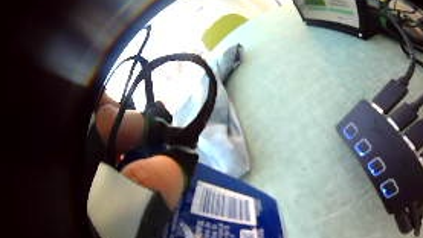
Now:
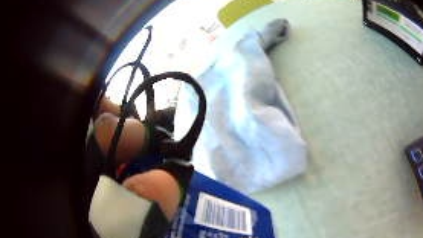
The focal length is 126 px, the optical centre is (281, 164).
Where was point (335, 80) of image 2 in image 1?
[271, 87]
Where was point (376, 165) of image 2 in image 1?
[311, 155]
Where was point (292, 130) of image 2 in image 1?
[226, 139]
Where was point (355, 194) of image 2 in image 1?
[293, 188]
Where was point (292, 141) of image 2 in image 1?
[225, 148]
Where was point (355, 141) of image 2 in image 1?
[286, 136]
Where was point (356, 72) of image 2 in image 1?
[290, 73]
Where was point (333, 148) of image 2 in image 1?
[269, 148]
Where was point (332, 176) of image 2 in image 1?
[270, 173]
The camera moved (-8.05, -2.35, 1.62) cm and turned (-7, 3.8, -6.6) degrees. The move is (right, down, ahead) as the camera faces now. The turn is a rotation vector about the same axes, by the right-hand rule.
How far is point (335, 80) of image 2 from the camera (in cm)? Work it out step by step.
In image 1: (271, 87)
Lens distortion: too large to triangulate
Estimated depth ≈ 12.8 cm
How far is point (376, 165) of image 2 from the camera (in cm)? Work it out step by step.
In image 1: (311, 155)
Lens distortion: too large to triangulate
Estimated depth ≈ 11.3 cm
